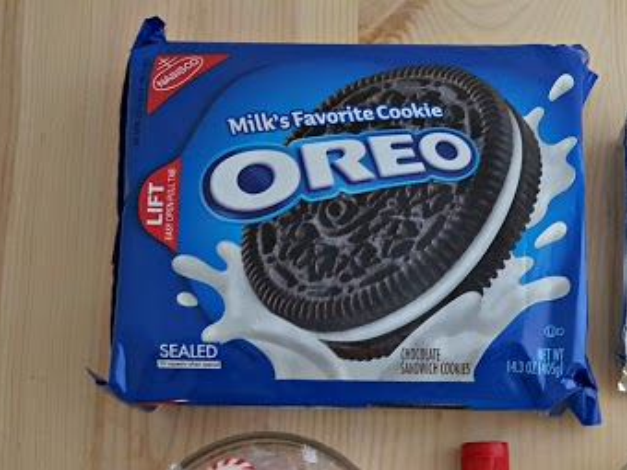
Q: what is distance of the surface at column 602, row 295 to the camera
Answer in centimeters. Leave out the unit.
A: 58.7
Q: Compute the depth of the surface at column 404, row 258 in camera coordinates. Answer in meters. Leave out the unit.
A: 0.561
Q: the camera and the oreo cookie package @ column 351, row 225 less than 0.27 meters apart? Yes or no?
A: no
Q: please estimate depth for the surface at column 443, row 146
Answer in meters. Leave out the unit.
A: 0.570
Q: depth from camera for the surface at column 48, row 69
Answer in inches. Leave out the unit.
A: 23.5
